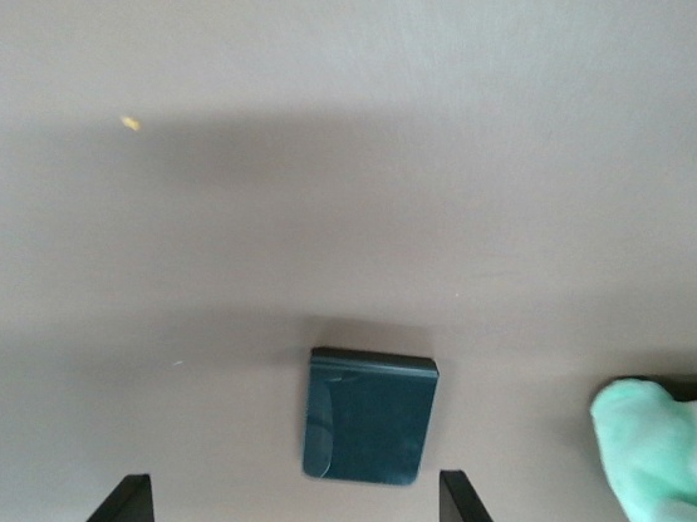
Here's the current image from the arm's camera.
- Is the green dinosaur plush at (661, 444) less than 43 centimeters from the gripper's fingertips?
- Yep
